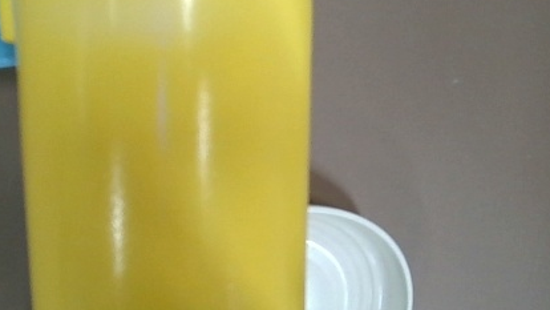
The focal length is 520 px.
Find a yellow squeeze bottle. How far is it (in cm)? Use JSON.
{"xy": [160, 0], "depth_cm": 7.1}
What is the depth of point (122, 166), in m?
0.07
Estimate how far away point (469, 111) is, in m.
0.30
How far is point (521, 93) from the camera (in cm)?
31.5
